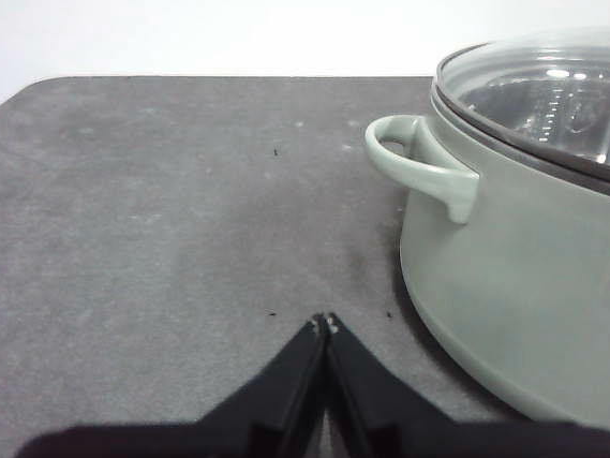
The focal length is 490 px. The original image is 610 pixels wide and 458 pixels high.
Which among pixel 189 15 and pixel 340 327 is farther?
pixel 189 15

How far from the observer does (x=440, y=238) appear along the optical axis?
23.4 cm

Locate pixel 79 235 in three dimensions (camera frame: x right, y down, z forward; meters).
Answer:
(-0.172, 0.005, 0.381)

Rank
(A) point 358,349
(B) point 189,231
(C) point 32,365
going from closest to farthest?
(A) point 358,349
(C) point 32,365
(B) point 189,231

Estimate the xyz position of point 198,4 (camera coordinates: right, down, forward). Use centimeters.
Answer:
(-14.8, -31.5, 69.5)

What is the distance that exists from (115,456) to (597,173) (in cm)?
16.9

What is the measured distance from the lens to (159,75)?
29.36 inches

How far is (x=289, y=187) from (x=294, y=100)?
0.244 m

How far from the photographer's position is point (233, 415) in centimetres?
8.1

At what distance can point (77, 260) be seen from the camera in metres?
0.355

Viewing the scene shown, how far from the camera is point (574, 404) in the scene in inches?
7.84

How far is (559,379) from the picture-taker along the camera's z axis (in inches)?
7.85

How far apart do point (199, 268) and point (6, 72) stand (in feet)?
1.936

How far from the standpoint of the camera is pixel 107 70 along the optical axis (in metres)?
0.741

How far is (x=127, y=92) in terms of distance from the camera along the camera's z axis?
0.677 m

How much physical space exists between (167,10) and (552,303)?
67.5 cm

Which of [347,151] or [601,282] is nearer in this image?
[601,282]

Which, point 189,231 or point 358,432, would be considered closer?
point 358,432

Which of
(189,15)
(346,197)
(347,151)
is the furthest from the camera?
(189,15)

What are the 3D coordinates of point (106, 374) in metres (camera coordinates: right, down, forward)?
(-0.107, 0.079, 0.269)

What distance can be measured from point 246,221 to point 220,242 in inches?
1.35

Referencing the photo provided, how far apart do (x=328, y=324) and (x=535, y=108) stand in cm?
26.8

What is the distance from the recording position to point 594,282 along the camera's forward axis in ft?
0.572
